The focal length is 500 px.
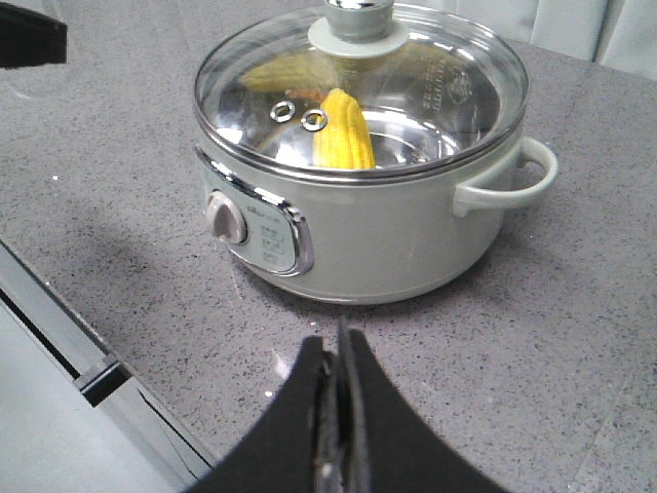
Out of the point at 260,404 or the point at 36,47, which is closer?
the point at 36,47

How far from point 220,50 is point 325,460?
0.38 metres

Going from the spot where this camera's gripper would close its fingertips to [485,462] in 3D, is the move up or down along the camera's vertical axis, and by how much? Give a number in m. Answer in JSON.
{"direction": "down", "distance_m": 0.105}

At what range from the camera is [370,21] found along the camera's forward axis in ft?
1.05

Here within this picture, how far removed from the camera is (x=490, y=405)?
1.089 ft

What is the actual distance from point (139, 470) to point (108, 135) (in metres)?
0.80

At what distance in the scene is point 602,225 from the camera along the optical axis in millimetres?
443

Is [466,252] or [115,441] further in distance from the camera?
[115,441]

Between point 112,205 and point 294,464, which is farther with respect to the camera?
point 112,205

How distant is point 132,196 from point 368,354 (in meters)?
0.45

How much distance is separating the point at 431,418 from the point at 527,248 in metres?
0.18

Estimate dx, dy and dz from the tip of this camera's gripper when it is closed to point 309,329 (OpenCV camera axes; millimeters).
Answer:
(-15, 39, 263)

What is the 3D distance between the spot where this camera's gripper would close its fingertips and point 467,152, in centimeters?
21.2

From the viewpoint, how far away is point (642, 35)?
0.59 metres

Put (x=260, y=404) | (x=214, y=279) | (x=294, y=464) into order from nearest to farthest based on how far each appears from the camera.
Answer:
(x=294, y=464) < (x=260, y=404) < (x=214, y=279)

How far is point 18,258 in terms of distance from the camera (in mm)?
444

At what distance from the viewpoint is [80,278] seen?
42.4 centimetres

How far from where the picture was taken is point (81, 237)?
1.504 ft

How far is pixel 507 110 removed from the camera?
1.084ft

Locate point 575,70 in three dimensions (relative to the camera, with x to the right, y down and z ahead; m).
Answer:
(0.310, -0.204, 0.632)

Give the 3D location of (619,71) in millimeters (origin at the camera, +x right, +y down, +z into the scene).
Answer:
(361, -200, 626)

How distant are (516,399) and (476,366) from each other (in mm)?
32

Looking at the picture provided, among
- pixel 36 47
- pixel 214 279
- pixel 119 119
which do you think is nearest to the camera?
pixel 36 47

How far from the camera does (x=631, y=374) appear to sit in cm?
34.3

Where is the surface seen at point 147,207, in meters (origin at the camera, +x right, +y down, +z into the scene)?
(-0.169, -0.025, 0.483)

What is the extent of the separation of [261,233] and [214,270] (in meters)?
0.11

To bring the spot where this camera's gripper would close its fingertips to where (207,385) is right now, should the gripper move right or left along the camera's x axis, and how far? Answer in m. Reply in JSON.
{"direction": "left", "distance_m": 0.084}
